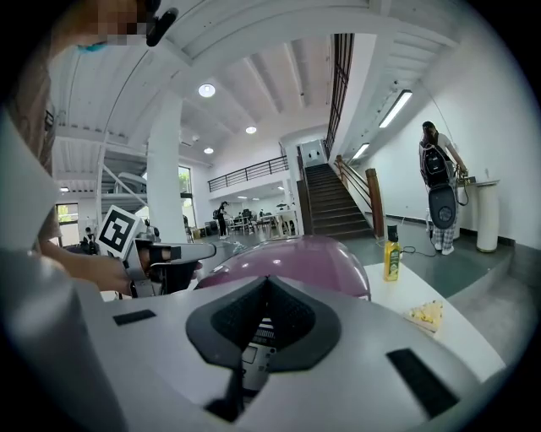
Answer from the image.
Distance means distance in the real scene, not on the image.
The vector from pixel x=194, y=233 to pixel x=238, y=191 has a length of 340 cm.
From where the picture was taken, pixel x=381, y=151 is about 281 cm away.
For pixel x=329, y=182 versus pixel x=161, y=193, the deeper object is pixel x=329, y=182.
